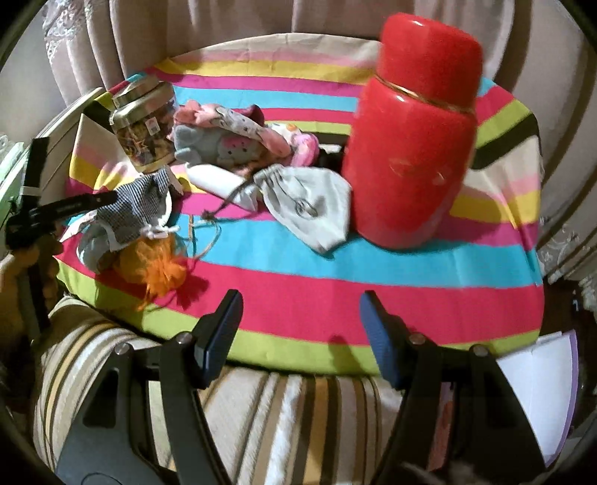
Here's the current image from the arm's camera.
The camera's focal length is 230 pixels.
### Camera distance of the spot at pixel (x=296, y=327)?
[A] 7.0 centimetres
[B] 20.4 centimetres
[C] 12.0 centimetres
B

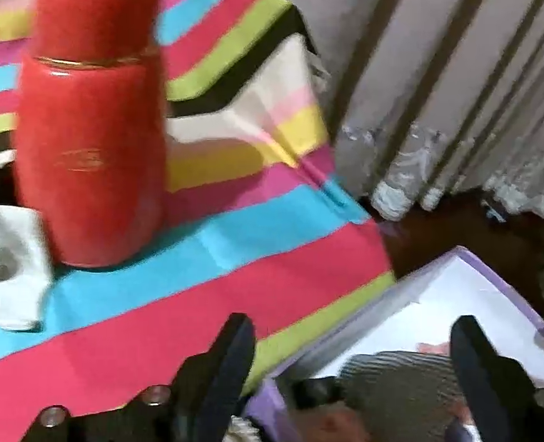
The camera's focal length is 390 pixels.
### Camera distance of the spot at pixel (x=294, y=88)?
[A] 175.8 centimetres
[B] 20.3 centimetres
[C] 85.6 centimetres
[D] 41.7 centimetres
D

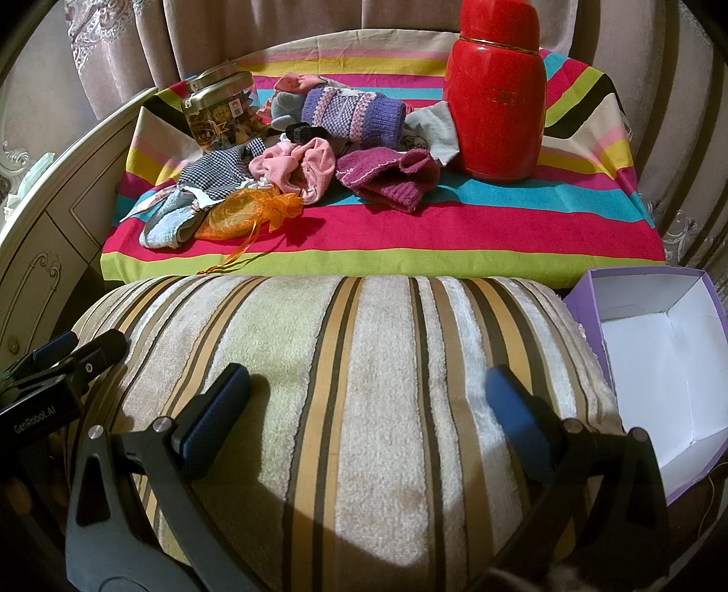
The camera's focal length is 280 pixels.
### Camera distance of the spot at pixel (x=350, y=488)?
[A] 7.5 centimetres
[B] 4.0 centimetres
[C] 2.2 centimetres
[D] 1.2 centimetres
A

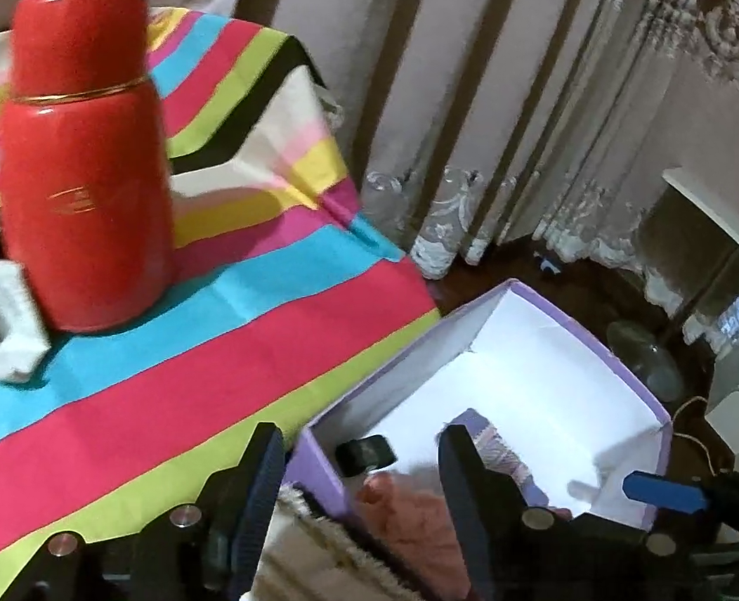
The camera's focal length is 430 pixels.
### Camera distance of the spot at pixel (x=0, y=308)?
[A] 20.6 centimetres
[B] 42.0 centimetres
A

